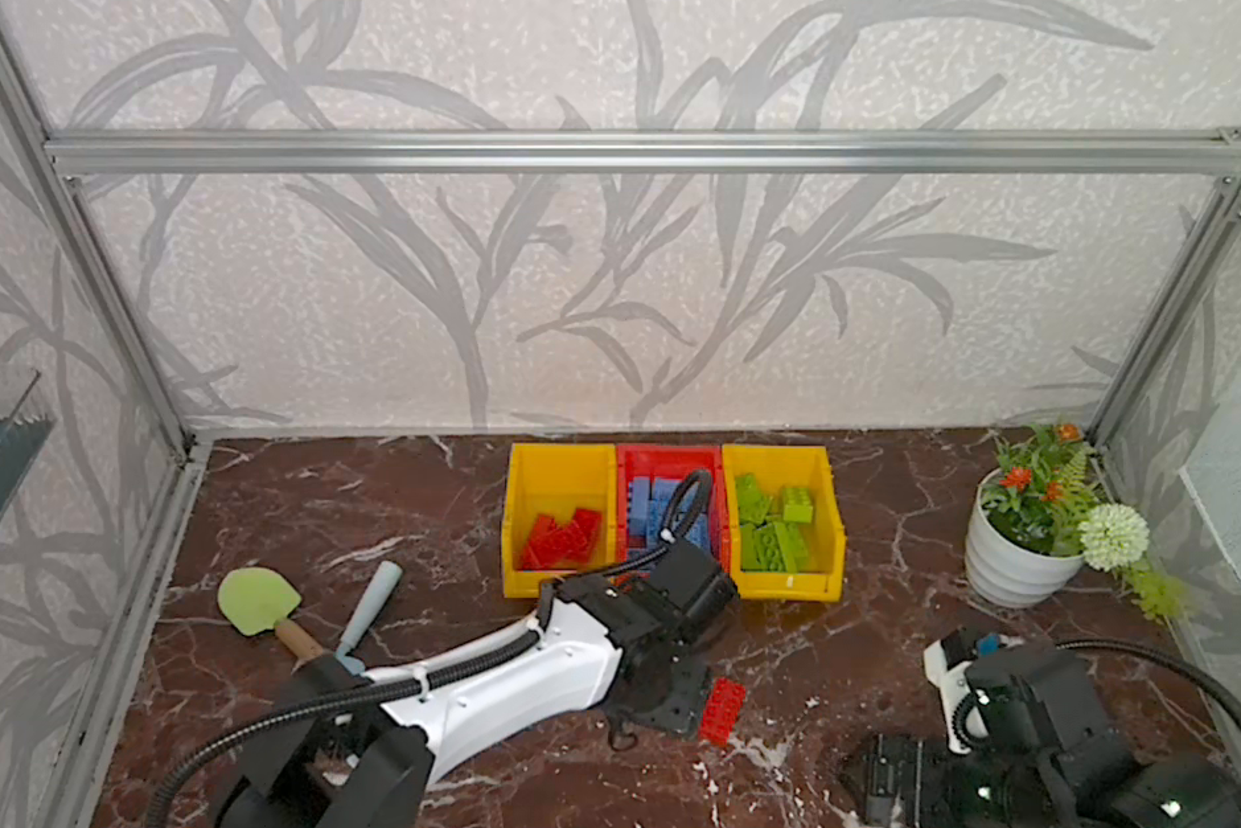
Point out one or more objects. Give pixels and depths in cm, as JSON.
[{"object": "green toy spade", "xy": [254, 602], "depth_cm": 107.1}, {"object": "teal toy trowel", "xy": [383, 581], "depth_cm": 106.3}]
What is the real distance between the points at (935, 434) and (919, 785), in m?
0.671
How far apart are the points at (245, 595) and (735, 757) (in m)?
0.560
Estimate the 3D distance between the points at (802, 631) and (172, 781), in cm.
71.6
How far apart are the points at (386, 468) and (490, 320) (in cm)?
22.9
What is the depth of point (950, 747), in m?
0.684
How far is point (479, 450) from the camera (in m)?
1.219
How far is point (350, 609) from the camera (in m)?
1.050
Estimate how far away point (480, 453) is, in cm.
121.7
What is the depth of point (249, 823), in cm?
52.3
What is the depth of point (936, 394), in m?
1.237
